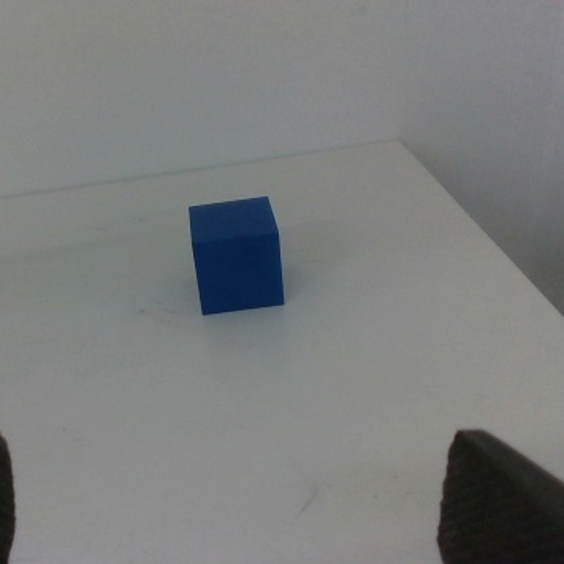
For the blue cube at pixel (236, 255), the width is 5.0 centimeters.
